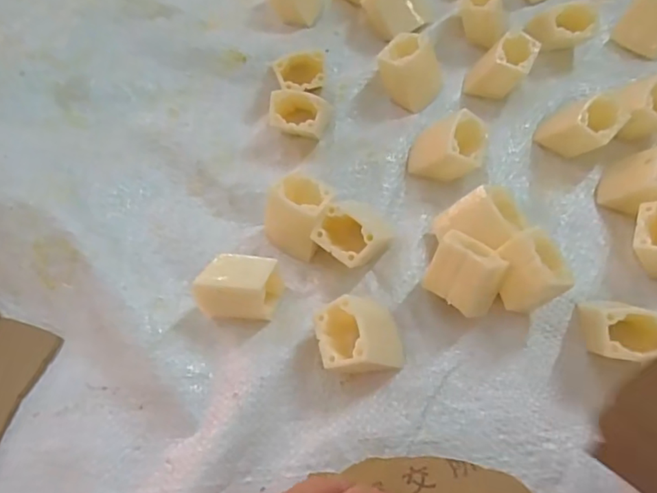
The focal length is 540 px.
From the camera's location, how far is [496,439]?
11.01 inches

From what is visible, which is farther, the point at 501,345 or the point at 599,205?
the point at 599,205

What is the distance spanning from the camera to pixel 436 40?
0.415m

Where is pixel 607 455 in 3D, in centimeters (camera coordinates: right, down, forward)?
(12.2, 9.1, 24.1)

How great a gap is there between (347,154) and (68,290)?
193mm

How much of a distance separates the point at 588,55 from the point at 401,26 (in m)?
0.140

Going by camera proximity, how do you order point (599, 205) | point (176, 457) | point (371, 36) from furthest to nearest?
point (371, 36), point (599, 205), point (176, 457)

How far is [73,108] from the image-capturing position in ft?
1.191

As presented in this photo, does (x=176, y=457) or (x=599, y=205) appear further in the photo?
(x=599, y=205)

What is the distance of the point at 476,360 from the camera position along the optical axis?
29.9 centimetres

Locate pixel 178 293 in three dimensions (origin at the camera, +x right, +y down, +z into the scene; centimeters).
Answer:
(-8.9, 2.8, 32.0)

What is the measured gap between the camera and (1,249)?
318 mm

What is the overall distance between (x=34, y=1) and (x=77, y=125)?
0.122m

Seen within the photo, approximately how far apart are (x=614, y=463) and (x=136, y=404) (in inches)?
9.22

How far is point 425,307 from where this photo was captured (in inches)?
12.28

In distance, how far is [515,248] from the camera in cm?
28.6

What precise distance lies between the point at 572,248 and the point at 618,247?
2.7 cm

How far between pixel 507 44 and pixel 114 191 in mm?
279

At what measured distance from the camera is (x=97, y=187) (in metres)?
0.339

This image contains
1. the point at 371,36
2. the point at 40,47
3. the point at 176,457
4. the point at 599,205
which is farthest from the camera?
the point at 371,36

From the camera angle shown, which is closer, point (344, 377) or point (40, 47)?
point (344, 377)

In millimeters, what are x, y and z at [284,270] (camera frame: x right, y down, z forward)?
(-26, 15, 324)

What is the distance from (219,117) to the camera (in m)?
0.382
